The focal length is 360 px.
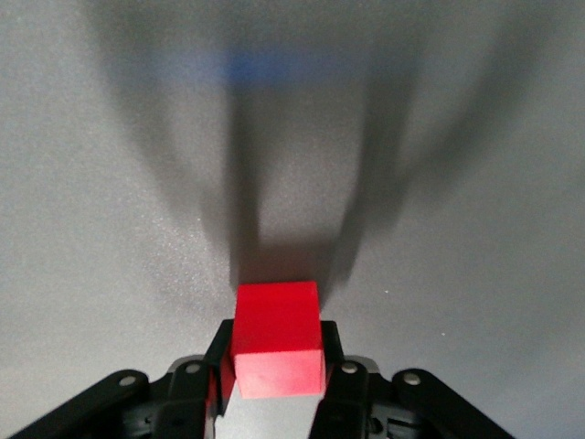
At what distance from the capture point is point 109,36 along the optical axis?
9.4 centimetres

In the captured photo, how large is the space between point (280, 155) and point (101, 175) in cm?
6.0

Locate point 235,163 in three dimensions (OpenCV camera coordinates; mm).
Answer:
(-20, -20, 120)

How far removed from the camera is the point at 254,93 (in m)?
0.106

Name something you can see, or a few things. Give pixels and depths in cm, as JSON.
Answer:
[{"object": "red cube", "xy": [276, 337], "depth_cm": 13.4}]

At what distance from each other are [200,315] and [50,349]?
77 millimetres

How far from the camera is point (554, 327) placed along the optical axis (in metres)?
0.200

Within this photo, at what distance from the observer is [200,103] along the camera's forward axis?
10.7cm

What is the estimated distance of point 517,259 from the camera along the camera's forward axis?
6.38 inches

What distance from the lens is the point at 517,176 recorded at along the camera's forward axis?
0.134m

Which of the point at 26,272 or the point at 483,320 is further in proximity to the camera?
the point at 483,320

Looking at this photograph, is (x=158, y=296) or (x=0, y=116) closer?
(x=0, y=116)

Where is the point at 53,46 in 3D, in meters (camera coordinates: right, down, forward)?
(-0.065, -0.047, 0.094)

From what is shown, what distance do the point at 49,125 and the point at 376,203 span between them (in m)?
0.112

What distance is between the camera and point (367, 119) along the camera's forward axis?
0.115m

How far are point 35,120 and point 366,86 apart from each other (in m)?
0.101

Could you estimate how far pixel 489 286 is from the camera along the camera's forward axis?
172mm

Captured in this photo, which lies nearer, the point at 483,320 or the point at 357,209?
the point at 357,209
